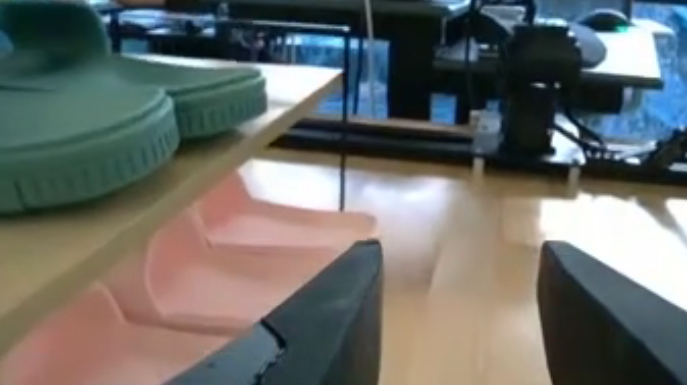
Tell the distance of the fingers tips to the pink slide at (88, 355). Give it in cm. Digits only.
33.9
